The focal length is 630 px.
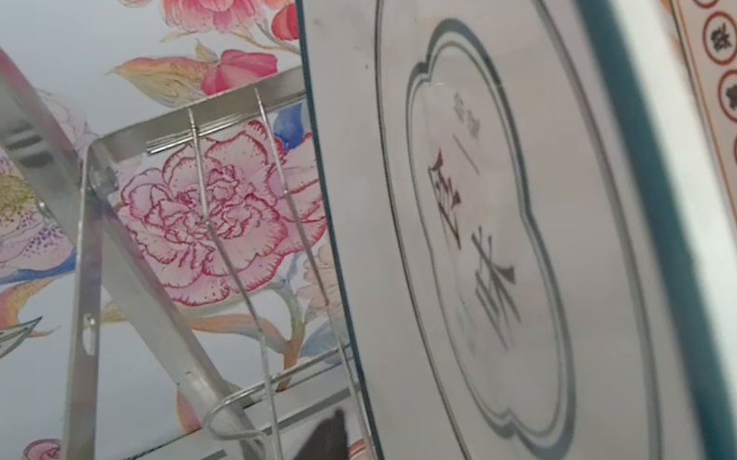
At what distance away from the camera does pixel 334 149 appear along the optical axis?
20.2 centimetres

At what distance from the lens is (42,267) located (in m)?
0.456

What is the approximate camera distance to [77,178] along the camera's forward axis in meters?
0.222

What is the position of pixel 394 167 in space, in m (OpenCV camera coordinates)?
(0.008, -0.016, 0.167)

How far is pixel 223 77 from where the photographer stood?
406mm

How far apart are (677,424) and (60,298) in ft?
1.558

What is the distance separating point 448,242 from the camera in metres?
0.147

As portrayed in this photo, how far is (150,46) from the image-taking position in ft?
1.250

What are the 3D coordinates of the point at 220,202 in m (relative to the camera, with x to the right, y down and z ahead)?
(-0.095, -0.022, 0.463)

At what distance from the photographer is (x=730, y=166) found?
14.7 centimetres

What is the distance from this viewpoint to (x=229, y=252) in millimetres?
491

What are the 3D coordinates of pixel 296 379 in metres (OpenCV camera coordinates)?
(-0.052, 0.110, 0.583)

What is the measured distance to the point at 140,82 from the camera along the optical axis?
395 mm
